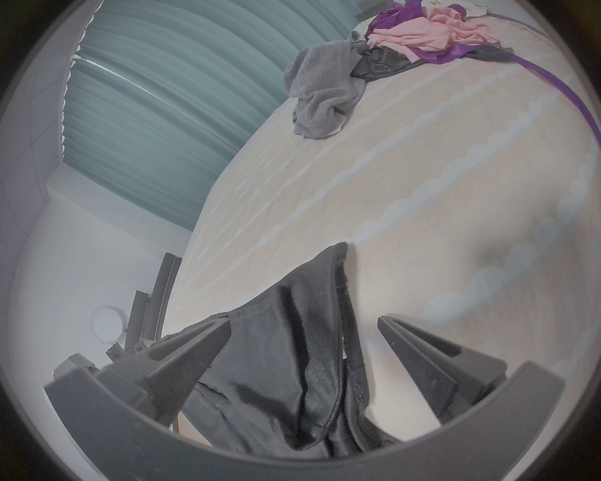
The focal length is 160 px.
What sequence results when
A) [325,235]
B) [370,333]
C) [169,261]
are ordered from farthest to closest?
[169,261], [325,235], [370,333]

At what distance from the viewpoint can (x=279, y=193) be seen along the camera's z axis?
261 millimetres

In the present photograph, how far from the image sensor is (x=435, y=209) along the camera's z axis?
0.306ft

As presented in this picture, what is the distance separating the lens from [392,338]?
7.1 centimetres

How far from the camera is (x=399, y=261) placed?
10.1cm

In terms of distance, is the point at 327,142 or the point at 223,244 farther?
the point at 223,244

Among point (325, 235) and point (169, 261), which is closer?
point (325, 235)

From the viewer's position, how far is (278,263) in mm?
190

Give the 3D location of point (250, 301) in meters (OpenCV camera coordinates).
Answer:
(-0.062, 0.077, 0.192)

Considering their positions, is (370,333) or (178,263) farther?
(178,263)

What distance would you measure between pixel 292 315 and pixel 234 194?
452 millimetres

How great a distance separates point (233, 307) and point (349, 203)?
212 millimetres

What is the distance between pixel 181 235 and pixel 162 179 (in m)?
0.95

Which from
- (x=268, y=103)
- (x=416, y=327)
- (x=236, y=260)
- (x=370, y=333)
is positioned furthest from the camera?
(x=268, y=103)

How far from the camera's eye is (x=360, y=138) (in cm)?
17.8

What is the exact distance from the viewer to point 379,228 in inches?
4.76

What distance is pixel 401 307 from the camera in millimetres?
88

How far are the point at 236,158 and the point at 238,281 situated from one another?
0.97 meters

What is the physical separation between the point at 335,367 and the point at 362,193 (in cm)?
14.4

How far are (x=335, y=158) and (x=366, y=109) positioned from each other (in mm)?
112

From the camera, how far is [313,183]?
0.21 m

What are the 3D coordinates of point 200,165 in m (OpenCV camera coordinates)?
(-1.074, -0.804, 1.483)

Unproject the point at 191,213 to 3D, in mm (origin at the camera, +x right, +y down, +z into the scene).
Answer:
(-1559, -379, 2036)
